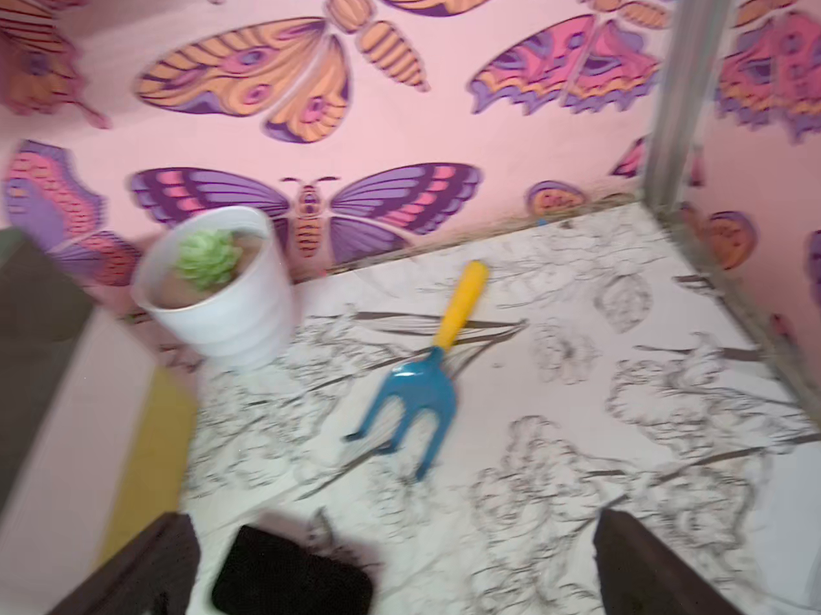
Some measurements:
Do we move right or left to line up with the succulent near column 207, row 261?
Left
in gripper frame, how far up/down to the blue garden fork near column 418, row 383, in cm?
15.1 centimetres down
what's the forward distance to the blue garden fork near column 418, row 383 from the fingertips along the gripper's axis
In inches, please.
9.7 inches
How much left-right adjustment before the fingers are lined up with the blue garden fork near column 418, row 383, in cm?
2.0 centimetres right
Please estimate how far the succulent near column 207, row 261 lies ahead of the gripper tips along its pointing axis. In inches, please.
11.6 inches
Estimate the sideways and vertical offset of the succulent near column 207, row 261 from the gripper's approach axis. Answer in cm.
16.8 centimetres left, 6.3 centimetres down
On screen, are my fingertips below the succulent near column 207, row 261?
Yes
